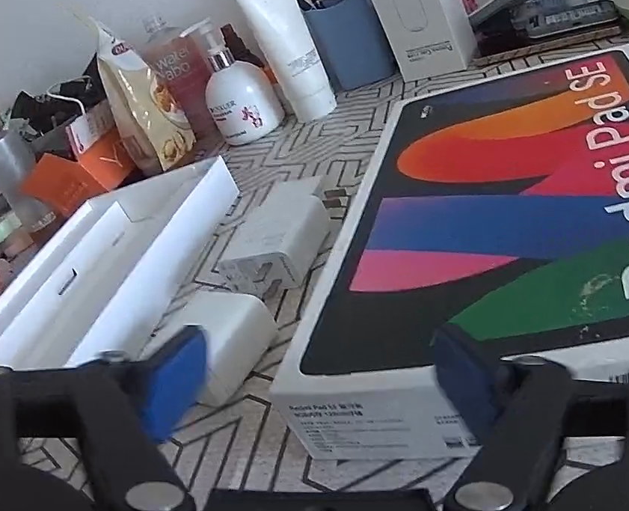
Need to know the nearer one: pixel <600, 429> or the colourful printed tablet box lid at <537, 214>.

pixel <600, 429>

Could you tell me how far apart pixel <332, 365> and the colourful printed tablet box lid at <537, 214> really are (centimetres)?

10.3 cm

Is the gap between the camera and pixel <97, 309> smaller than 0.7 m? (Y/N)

Y

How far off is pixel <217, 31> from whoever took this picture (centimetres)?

58.7 cm

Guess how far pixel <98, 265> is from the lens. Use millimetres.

481 mm

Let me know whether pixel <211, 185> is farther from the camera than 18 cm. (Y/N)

Y

